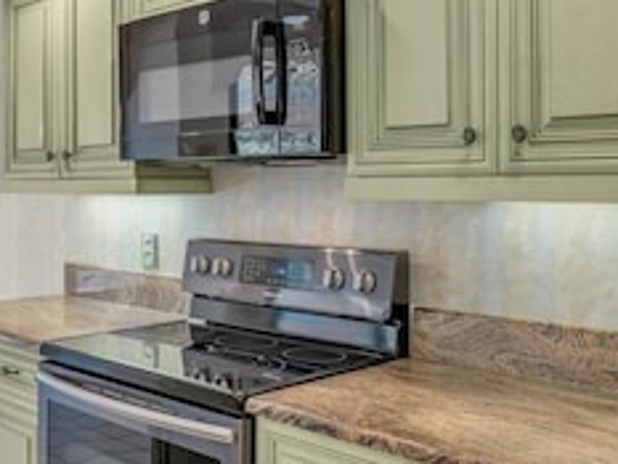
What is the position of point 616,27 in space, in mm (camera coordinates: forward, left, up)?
(1685, -570, 396)

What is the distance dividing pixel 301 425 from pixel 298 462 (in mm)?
87

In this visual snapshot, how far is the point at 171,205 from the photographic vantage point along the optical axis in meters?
2.92

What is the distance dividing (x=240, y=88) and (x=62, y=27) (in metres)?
0.97

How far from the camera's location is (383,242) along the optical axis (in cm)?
236

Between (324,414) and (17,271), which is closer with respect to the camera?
(324,414)

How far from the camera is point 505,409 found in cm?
182

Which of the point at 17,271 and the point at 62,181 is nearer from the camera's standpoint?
the point at 62,181

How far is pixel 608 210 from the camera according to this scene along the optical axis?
200cm

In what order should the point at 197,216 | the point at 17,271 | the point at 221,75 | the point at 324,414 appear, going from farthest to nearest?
the point at 17,271
the point at 197,216
the point at 221,75
the point at 324,414

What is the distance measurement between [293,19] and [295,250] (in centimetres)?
71

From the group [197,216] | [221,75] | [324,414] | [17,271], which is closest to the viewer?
[324,414]

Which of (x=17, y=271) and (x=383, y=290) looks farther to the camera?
(x=17, y=271)

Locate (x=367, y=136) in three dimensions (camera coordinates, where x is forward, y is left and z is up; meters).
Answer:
(2.03, -0.13, 0.24)

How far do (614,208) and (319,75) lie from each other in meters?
0.73

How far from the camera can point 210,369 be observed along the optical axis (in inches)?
81.3

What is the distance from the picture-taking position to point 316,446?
1.75m

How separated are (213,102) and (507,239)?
0.85m

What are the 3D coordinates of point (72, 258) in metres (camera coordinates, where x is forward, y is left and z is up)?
(3.31, 1.00, -0.11)

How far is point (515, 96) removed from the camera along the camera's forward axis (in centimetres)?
181

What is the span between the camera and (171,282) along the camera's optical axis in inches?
116

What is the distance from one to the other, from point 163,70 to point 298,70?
0.53 m

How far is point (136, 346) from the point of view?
7.61 feet
